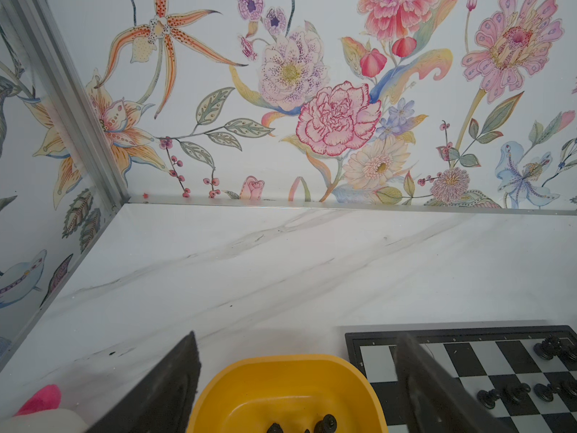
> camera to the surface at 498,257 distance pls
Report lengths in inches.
Maybe 17.1 inches.
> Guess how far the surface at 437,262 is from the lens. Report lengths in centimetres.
Roughly 42.1 centimetres from the viewpoint.
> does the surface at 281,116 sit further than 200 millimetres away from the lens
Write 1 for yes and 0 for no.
1
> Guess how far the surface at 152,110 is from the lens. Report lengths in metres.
The depth is 0.433 metres.
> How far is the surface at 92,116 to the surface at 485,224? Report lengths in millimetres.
I get 778 millimetres.
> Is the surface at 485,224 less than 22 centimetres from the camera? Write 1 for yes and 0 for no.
0
